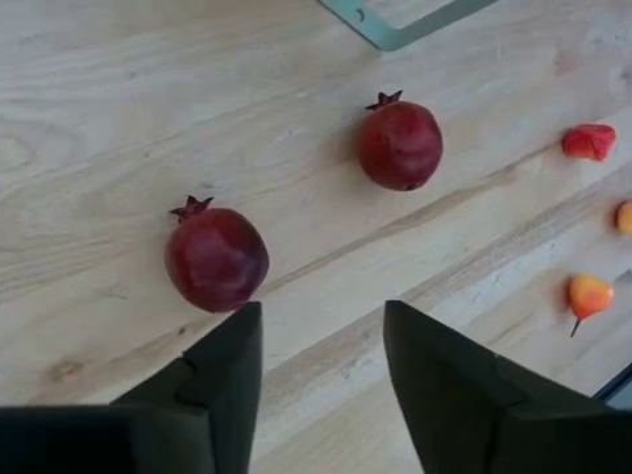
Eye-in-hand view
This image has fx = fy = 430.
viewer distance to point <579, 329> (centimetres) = 39.0
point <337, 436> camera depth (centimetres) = 27.6
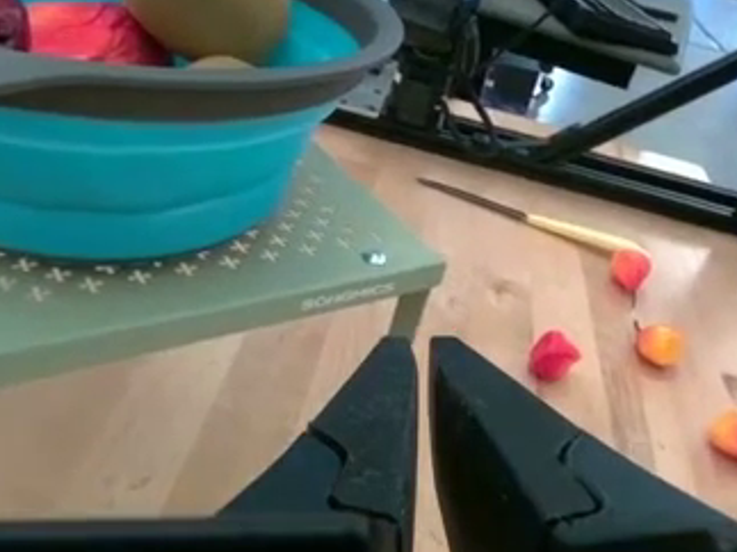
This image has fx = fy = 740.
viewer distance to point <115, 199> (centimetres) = 20.6
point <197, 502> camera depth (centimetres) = 36.2
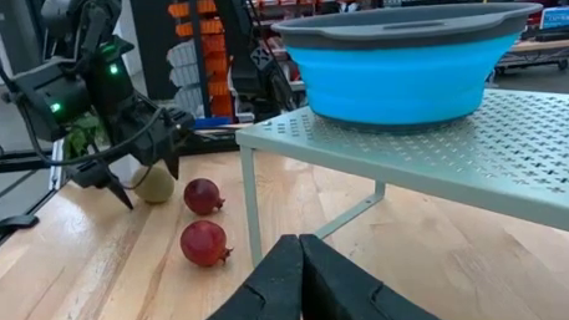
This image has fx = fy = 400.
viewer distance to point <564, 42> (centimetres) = 232.2
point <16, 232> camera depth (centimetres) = 51.2
